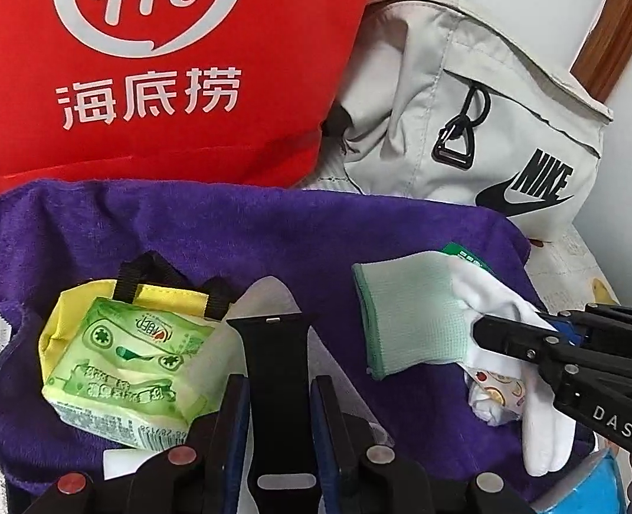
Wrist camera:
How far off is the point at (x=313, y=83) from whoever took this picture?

The point at (x=313, y=83) sits 19.5cm from the camera.

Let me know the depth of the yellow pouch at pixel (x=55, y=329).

Relative to the camera, the yellow pouch at pixel (x=55, y=329) sits at a depth of 12.6cm.

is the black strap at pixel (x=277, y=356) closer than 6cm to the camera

nope

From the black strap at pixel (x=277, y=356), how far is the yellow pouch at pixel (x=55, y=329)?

Going straight from the black strap at pixel (x=277, y=356) to the yellow pouch at pixel (x=55, y=329) covers 10.0cm.

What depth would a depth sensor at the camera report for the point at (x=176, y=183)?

The distance from the camera to the point at (x=176, y=183) is 19.3cm.

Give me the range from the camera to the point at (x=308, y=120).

The image puts the point at (x=308, y=120) at a depth of 21.6cm.

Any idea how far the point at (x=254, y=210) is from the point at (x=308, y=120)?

Taking depth into account, the point at (x=254, y=210) and the point at (x=308, y=120) are 6.7cm apart.

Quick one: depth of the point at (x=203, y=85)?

Relative to the camera, the point at (x=203, y=85) sits at a depth of 16.7cm.

